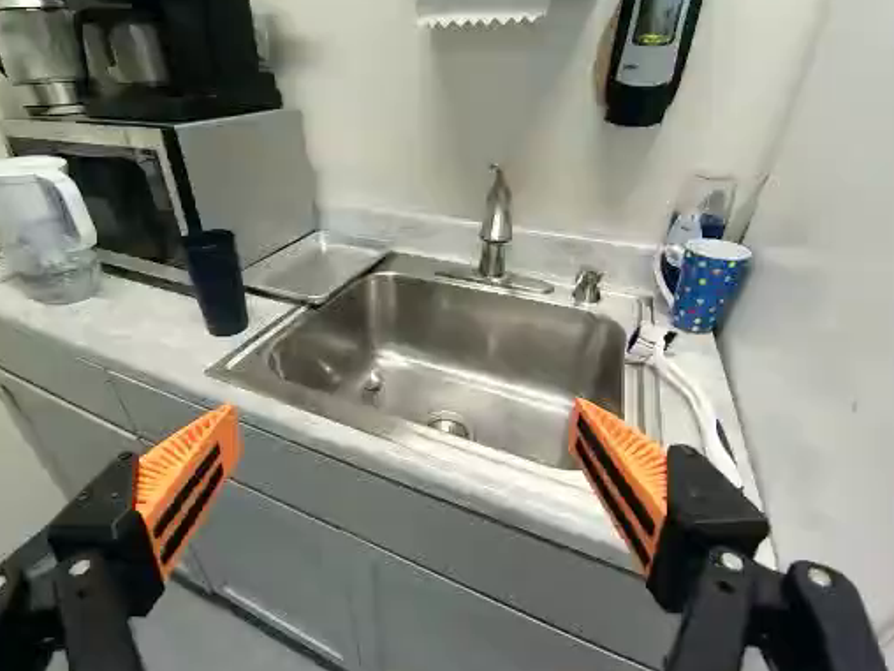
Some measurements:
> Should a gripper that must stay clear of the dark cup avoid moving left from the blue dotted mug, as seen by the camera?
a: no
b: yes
b: yes
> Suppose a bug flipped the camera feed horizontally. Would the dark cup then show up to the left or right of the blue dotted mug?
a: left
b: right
b: right
